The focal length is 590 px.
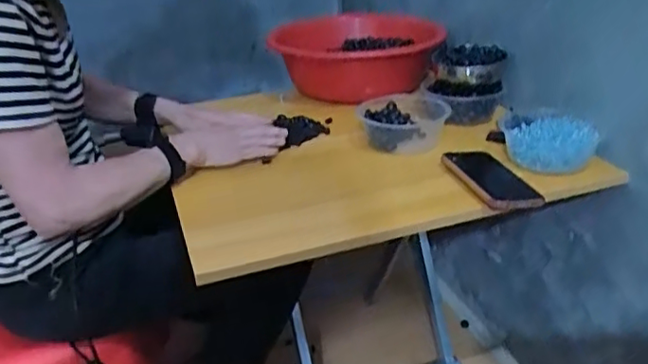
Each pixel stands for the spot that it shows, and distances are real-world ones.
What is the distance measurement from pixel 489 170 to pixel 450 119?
13.5 cm

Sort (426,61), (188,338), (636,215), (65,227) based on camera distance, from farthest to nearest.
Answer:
1. (426,61)
2. (188,338)
3. (636,215)
4. (65,227)

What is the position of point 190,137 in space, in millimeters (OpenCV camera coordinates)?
(-193, -64, 863)

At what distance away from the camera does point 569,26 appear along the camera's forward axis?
36.57 inches

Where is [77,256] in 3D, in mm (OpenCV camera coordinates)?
(-331, 100, 796)

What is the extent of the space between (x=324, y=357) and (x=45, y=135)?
0.78 meters

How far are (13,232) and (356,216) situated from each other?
0.42 meters

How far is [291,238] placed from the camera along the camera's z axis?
2.318 ft

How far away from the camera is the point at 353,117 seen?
1089 millimetres

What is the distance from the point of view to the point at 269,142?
3.008ft

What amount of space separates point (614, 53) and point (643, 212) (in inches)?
8.92

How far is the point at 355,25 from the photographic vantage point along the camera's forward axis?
4.668 ft

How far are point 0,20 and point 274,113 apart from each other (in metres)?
0.58

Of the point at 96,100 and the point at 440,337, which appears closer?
the point at 96,100

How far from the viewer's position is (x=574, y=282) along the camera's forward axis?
3.254ft

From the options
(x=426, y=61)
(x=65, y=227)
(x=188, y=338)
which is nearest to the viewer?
(x=65, y=227)

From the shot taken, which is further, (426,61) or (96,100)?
(426,61)

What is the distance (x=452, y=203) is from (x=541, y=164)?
17.2 centimetres

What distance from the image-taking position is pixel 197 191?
0.84 metres

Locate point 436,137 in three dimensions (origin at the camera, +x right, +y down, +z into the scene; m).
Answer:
(0.183, -0.072, 0.971)

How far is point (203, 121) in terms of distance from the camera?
89.3 centimetres

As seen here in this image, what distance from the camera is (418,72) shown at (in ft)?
3.96

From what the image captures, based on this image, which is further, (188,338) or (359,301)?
(359,301)
